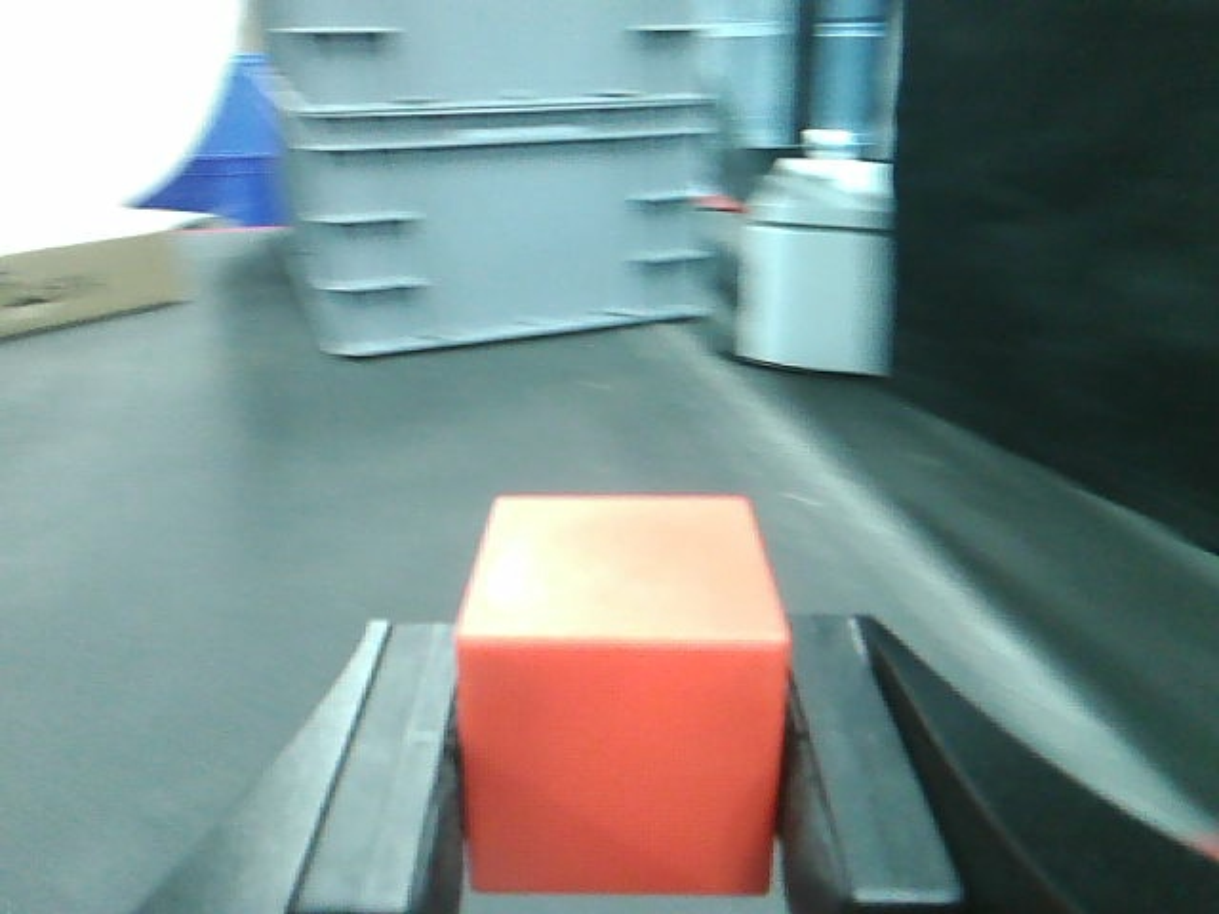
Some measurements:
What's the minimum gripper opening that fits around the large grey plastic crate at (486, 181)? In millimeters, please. About 225mm
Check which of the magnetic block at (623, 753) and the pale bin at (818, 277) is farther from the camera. The pale bin
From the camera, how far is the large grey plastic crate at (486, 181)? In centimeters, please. About 90.4cm
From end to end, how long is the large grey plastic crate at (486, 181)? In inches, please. About 15.7in
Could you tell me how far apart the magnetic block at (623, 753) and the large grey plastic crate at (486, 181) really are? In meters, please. About 0.859m
